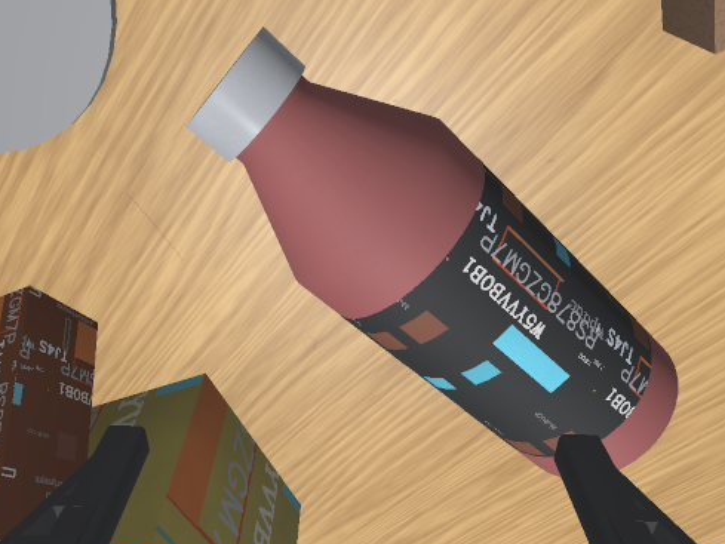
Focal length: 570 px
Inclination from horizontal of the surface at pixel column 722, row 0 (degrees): 9°
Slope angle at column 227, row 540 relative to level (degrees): 90°
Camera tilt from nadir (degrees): 33°
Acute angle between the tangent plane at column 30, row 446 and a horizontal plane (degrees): 90°
